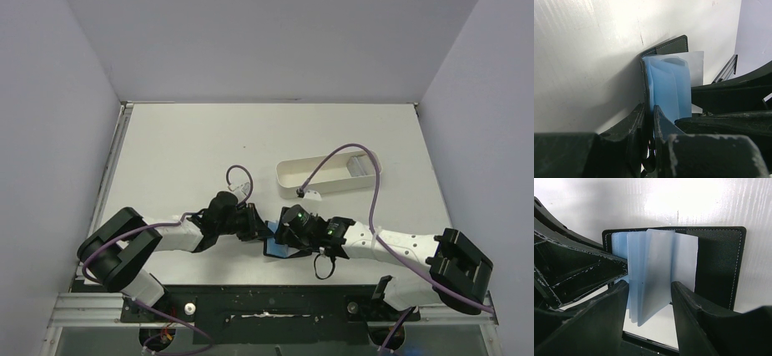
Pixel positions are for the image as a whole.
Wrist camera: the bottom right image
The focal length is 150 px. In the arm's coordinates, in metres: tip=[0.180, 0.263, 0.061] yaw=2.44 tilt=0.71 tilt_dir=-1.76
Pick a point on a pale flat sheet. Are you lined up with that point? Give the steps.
Pale flat sheet: at (686, 261)
Going straight down, the gripper lands at: (649, 284)
Error right in the image ≈ 0.031 m
Error up in the image ≈ 0.021 m
Image right, in the arm's axes = (cos(yaw), sin(yaw)) = (cos(2.44), sin(2.44)) = (-0.764, 0.645)
Image up, in the arm's axes = (-sin(yaw), cos(yaw)) = (-0.645, -0.764)
Move = error right * image right + error up * image up = 0.031 * (-0.764, 0.645) + 0.021 * (-0.645, -0.764) = (-0.037, 0.004) m
Target = tip + move = (0.180, 0.263) + (-0.037, 0.004) = (0.143, 0.267) m
Length of the move = sqrt((-0.037)^2 + 0.004^2) = 0.037 m
Lined up (within 0.02 m)? 0.037 >= 0.02, so no
